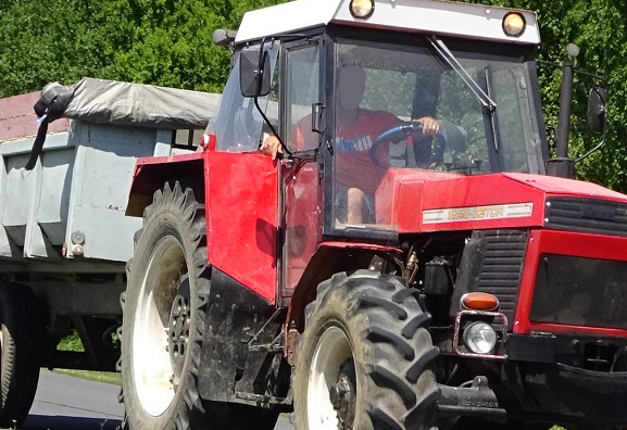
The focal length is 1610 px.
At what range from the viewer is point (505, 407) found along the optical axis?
8947 mm

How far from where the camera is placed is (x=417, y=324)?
8.64 metres

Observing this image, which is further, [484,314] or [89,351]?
[89,351]

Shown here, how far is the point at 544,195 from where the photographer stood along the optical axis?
8788mm

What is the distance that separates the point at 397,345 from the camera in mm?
8551

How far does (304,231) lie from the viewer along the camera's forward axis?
10127 mm

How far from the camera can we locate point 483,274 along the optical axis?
9069 mm

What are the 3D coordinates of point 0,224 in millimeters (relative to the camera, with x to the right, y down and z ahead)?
(-2634, 77, 13634)

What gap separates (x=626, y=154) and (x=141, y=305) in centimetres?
1218

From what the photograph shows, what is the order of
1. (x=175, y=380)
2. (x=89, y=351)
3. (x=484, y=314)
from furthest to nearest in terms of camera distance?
(x=89, y=351)
(x=175, y=380)
(x=484, y=314)

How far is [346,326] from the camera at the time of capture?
8.91 m

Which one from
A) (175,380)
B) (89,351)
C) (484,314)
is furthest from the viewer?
(89,351)

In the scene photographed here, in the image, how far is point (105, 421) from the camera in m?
16.7

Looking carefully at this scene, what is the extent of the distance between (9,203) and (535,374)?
617cm

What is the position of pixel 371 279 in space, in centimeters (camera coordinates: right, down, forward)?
(32, 36, 904)

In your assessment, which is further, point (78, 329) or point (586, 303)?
point (78, 329)

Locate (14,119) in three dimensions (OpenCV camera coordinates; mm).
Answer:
(-2530, -806, 13700)

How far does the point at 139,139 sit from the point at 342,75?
330 cm

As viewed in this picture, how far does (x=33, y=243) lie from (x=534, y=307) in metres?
5.38

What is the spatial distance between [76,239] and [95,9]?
120 feet

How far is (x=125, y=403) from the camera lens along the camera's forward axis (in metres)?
11.9

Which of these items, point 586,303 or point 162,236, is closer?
point 586,303

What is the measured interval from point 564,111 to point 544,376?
2.27 m
